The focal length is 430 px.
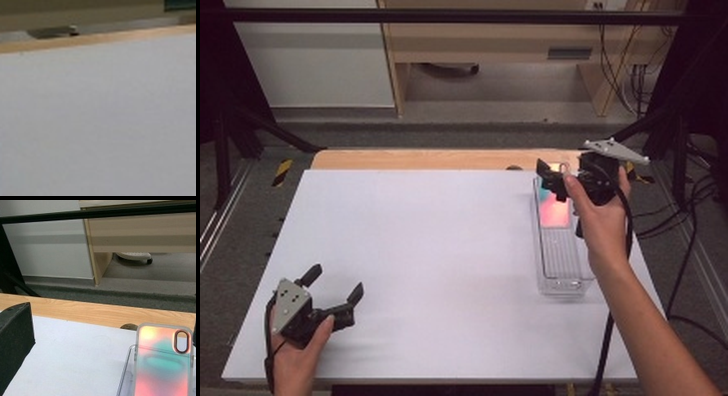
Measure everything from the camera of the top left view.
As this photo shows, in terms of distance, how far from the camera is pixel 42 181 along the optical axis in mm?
247

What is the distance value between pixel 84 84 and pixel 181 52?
0.400 ft

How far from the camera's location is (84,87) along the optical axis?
0.36 meters

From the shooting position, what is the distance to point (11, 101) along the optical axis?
342 millimetres

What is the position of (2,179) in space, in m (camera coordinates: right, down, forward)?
(-0.053, 0.046, 0.251)

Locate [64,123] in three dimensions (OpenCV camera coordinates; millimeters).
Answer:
(-23, 18, 307)

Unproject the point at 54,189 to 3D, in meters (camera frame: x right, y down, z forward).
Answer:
(-0.023, 0.051, 0.241)

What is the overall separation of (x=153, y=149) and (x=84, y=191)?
58 mm

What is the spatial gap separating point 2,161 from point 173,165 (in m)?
0.10

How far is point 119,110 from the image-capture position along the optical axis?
0.33 m

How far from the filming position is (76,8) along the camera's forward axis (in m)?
1.53

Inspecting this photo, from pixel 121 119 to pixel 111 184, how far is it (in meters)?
0.08

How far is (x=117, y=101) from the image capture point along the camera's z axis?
33.7 cm

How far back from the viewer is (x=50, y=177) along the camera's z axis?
9.88 inches

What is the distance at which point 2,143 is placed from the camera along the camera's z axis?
286 millimetres

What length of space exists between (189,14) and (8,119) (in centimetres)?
144.7

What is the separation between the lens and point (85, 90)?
359 mm
